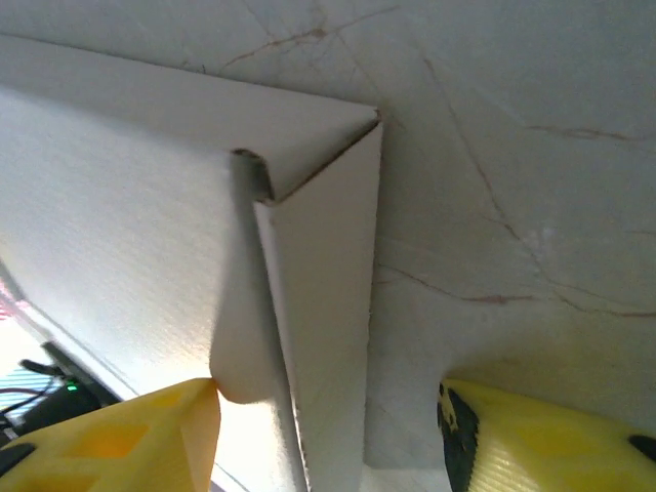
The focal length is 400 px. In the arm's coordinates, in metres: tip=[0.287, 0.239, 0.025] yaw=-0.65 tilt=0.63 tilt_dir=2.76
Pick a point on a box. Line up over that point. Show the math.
Box: at (188, 217)
Where the gripper would land: (329, 399)
Error right in the image ≈ -0.014 m
Error up in the image ≈ 0.053 m
Image right, in the arm's axes = (cos(yaw), sin(yaw)) = (cos(-0.65), sin(-0.65)) = (0.796, -0.605)
Image up, in the arm's axes = (-sin(yaw), cos(yaw)) = (0.605, 0.796)
Move = error right * image right + error up * image up = -0.014 * (0.796, -0.605) + 0.053 * (0.605, 0.796) = (0.021, 0.051) m
Goal = tip + move = (0.287, 0.239) + (0.021, 0.051) = (0.308, 0.290) m
Length of the move = sqrt(0.021^2 + 0.051^2) = 0.055 m
Lined up before the move (within 0.02 m)? 0.055 >= 0.02, so no
